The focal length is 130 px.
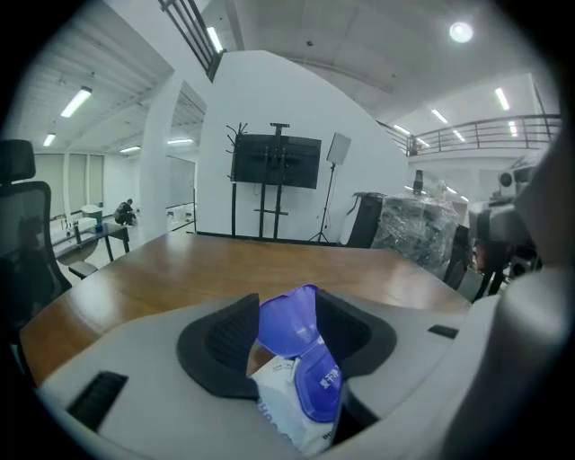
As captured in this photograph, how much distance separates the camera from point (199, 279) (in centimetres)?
25.0

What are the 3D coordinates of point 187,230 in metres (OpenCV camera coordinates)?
(-2.397, 0.055, 2.778)

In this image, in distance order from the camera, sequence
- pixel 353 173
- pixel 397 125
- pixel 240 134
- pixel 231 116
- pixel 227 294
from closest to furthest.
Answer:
pixel 227 294, pixel 240 134, pixel 231 116, pixel 353 173, pixel 397 125

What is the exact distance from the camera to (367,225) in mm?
1454

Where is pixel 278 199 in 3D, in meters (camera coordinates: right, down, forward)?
(-0.132, -0.357, 1.680)

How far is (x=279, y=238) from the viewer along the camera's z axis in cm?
227.2

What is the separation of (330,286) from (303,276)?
68 millimetres

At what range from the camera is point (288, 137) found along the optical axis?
157.8 centimetres

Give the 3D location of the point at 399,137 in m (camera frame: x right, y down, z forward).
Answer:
(4.016, -3.314, 3.533)

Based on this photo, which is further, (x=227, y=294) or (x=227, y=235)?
(x=227, y=235)

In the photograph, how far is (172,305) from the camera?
0.171 m

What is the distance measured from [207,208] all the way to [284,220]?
1282mm

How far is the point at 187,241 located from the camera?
1.342ft

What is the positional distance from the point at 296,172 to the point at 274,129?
2.765ft

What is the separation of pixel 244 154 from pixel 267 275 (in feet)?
5.845

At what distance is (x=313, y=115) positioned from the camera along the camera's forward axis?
1.802m

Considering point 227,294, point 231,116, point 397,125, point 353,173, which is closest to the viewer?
point 227,294

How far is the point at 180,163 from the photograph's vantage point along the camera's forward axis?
186.6 cm

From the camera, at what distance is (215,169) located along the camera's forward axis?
187.3 centimetres

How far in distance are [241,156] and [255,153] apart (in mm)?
198

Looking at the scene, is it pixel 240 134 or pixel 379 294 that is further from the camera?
pixel 240 134

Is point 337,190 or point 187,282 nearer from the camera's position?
point 187,282

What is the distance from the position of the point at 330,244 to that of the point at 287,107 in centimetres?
239.8
